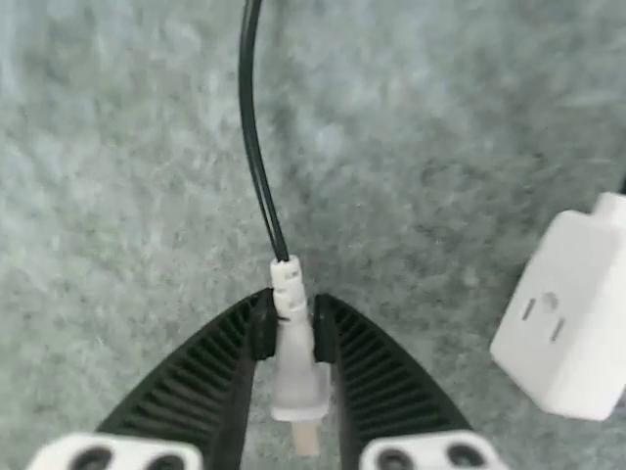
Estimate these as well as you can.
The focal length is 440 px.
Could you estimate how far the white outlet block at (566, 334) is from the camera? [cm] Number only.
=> 11.0
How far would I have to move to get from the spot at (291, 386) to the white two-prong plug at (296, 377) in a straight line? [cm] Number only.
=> 0.3
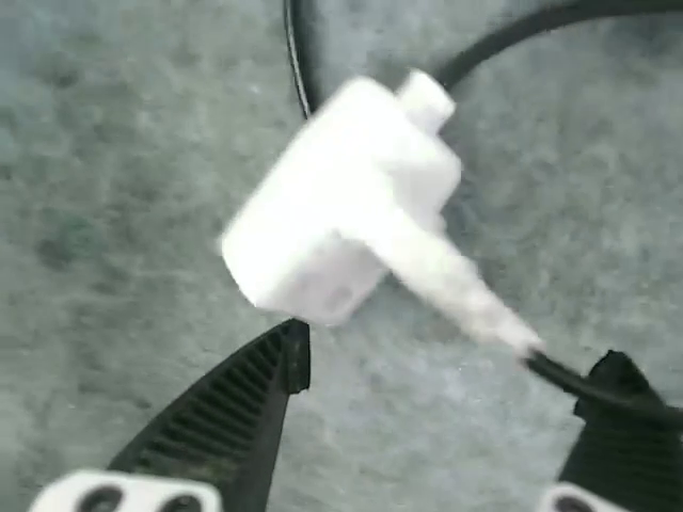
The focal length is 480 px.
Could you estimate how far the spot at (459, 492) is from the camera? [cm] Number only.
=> 15.5
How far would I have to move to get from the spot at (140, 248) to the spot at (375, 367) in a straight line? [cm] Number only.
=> 7.2
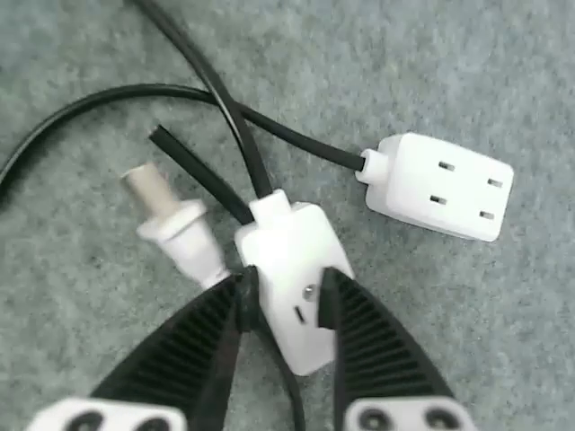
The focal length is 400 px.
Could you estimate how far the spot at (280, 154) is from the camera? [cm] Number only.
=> 12.8
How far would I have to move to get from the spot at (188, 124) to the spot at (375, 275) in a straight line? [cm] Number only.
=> 8.1
